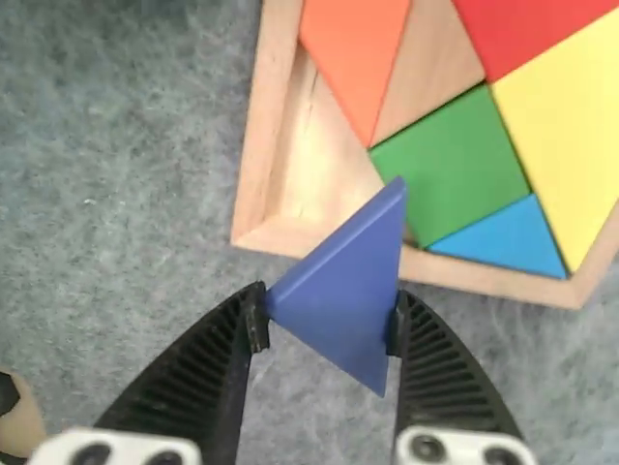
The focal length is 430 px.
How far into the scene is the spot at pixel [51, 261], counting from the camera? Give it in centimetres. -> 15.2
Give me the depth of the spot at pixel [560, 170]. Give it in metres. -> 0.128
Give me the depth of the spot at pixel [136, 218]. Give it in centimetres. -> 14.4
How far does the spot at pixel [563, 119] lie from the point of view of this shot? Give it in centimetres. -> 12.2
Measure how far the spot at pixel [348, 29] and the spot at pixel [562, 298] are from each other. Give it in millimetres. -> 113
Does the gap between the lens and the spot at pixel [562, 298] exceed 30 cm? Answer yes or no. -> No.
